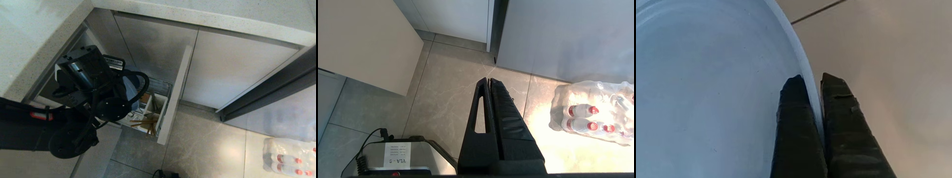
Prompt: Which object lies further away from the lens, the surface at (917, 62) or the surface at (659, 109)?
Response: the surface at (917, 62)

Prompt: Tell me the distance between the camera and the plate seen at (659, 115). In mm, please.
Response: 201 millimeters

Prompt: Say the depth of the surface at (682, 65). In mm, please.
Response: 194 millimeters

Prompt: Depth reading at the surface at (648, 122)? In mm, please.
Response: 204 millimeters

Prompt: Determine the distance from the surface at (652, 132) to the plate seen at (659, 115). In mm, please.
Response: 13 millimeters

